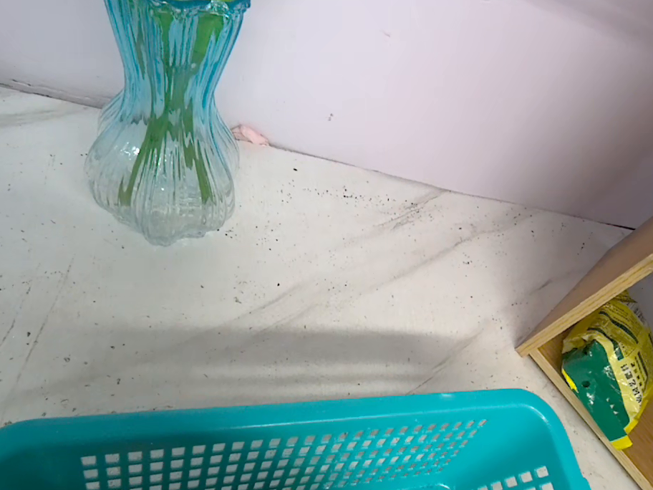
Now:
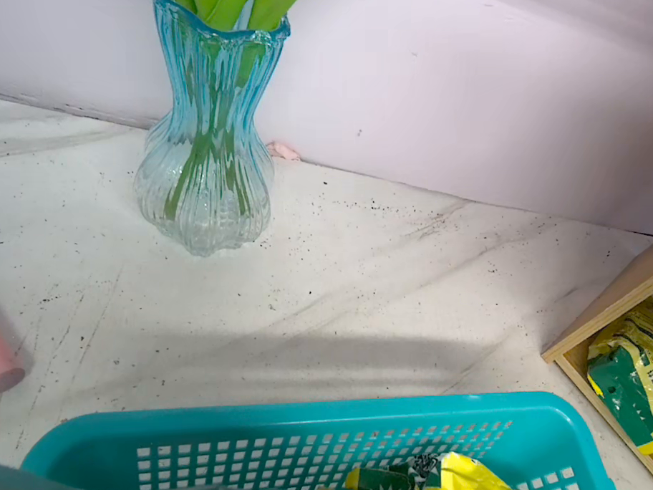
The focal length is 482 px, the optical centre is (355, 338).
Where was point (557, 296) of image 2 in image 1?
[532, 288]
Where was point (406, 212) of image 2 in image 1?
[379, 201]
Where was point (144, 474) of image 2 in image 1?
[92, 483]
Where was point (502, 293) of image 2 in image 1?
[477, 285]
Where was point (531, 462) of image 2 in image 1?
[505, 461]
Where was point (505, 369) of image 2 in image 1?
[479, 363]
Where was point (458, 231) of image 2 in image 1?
[433, 222]
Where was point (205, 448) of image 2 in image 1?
[158, 455]
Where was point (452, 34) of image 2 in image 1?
[426, 14]
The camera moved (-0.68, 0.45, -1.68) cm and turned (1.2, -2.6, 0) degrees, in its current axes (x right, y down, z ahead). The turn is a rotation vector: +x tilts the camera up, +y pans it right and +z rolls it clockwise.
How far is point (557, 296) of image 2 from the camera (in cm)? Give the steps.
Same point in image 1: (532, 288)
Lens distortion: small
Without the rotation = (532, 288) rotated by (-1.2, 2.6, 0) degrees = (557, 297)
Parallax in y = 297 − 296 = 1 px, too small to triangulate
Depth by eye ≈ 56.5 cm
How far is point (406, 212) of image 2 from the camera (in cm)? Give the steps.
Same point in image 1: (379, 201)
Lens distortion: small, but non-square pixels can throw off triangulation
Depth by eye ≈ 54.2 cm
